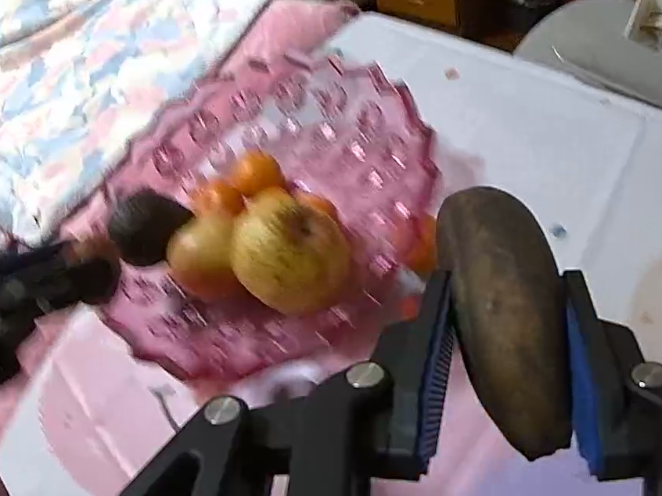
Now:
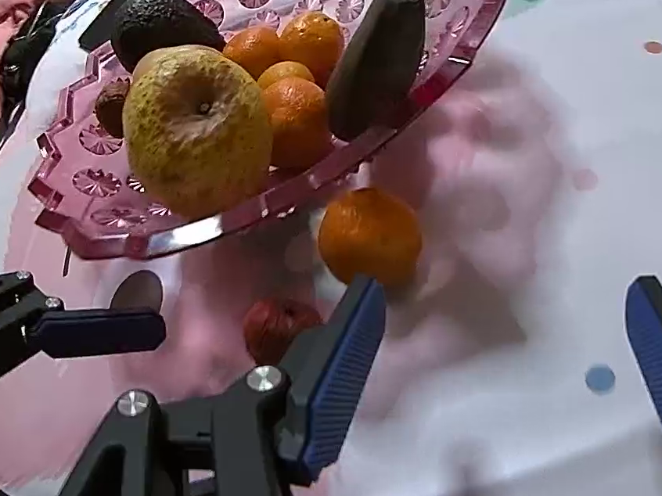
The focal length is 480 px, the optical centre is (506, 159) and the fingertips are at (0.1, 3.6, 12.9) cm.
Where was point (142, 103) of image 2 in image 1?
[274, 246]
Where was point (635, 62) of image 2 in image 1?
[445, 89]
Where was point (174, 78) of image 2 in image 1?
[283, 222]
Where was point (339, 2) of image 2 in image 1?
[241, 137]
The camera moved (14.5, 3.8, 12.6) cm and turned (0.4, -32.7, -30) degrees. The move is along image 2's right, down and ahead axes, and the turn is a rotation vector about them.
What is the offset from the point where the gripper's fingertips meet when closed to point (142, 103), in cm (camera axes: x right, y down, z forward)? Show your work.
In image 1: (274, 246)
Lens distortion: too large to triangulate
Estimated depth ≈ 14.2 cm
Right of the camera ≈ -13.7 cm
Down from the camera ≈ -2.1 cm
From the fingertips = (right, down, depth) − fingertips = (-13.7, -2.1, 14.2) − (0.1, 3.6, 12.9) = (-13.8, -5.7, 1.3) cm
Between the fingers? no
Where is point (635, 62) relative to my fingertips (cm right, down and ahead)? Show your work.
In image 1: (445, 89)
Lens distortion: small
Corrected for the turn = (445, 89) rotated by (-0.4, 32.7, 30) degrees = (771, 138)
Shift in x = 771 − 635 = 136 px
Pixels from centre = 771 − 506 = 265 px
Depth = (focal length × move right − pixels from centre × move ahead) / shift = (480 × 14.5 − 265 × 12.6) / 136 = (6960 − 3339) / 136 = 3621 / 136 = 26.6 cm
Right of the camera ≈ 7.4 cm
Down from the camera ≈ -5.6 cm
From the fingertips = (right, down, depth) − fingertips = (7.4, -5.6, 26.6) − (0.1, 3.6, 12.9) = (7.3, -9.2, 13.7) cm
Between the fingers? no
